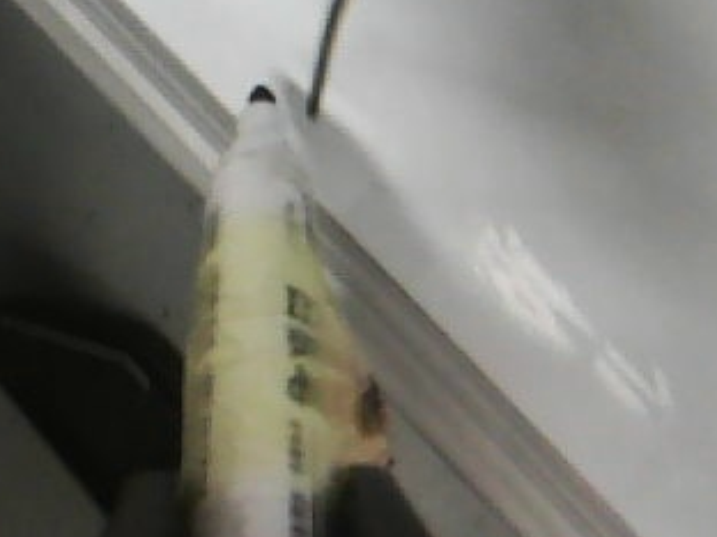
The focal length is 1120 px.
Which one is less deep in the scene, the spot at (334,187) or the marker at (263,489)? The marker at (263,489)
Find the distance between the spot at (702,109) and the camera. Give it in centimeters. About 14.4 centimeters
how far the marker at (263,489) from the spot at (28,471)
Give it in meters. About 0.772 meters
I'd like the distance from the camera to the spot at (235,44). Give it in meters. About 0.191 meters
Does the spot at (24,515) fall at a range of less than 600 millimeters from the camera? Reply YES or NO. NO
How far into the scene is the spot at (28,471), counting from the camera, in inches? About 32.8 inches
